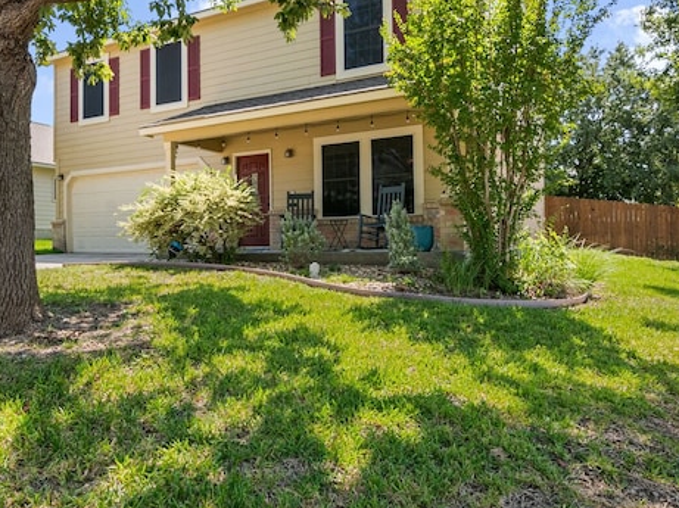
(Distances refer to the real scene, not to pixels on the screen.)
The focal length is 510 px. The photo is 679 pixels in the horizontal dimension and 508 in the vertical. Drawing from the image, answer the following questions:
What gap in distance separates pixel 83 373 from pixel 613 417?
9.30 feet

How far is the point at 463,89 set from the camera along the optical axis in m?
5.32

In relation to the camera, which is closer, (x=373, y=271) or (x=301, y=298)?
(x=301, y=298)

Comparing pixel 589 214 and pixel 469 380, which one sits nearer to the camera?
pixel 469 380

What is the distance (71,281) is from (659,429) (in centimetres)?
573

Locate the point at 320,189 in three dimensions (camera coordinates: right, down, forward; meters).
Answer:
(-0.39, -1.27, 9.96)

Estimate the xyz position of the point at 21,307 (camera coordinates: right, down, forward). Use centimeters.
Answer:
(-233, 39, 362)

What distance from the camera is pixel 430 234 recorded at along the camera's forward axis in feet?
27.1

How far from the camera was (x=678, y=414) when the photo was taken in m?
2.97

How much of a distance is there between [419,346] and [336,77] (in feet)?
24.4

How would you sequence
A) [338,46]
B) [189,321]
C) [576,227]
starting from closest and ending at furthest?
[189,321], [338,46], [576,227]

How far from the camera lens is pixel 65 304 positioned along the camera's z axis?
457 cm

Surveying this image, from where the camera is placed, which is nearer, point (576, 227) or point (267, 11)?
point (267, 11)

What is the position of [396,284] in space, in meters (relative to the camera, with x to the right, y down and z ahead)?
(0.64, 0.35, 5.99)

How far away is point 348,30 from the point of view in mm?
9766

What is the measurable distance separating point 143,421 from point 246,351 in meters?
1.06

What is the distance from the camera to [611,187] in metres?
19.8

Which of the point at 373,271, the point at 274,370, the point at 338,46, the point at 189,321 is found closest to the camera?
the point at 274,370

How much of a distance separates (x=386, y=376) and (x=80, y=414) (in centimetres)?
162

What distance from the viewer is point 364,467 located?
82.5 inches

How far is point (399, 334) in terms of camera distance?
391cm

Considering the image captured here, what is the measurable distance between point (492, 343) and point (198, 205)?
4.87 meters

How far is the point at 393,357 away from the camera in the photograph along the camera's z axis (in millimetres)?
3379
